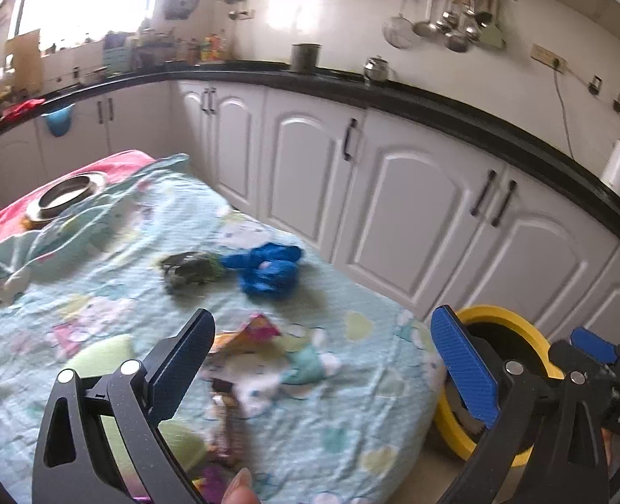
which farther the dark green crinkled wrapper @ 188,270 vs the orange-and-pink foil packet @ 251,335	The dark green crinkled wrapper
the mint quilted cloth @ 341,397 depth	19.7 cm
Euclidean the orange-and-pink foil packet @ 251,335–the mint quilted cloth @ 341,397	9.3 cm
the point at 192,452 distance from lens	12.4 cm
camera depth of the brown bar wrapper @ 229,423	15.8 cm
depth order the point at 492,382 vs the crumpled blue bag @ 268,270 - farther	The crumpled blue bag @ 268,270
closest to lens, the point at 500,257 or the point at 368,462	The point at 368,462
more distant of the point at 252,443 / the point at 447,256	The point at 447,256
